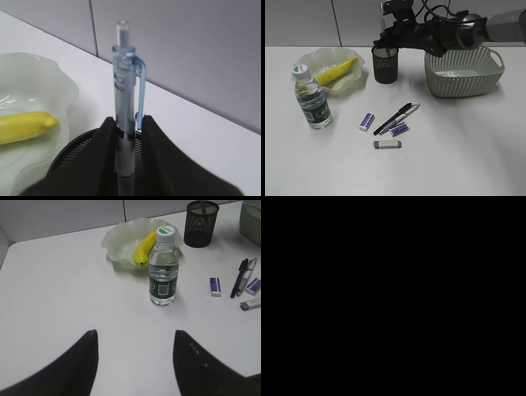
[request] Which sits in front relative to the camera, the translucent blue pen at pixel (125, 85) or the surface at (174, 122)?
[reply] The closer one is the translucent blue pen at pixel (125, 85).
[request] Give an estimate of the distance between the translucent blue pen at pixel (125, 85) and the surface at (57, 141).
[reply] Somewhere around 15.2 centimeters.
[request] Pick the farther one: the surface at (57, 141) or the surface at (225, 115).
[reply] My answer is the surface at (225, 115).
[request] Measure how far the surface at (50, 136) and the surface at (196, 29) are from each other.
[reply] Just about 21.4 centimeters.
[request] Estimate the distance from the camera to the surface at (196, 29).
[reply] Looks like 23.3 centimeters.
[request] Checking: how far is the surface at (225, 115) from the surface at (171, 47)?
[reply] Around 12.2 centimeters, point to point.
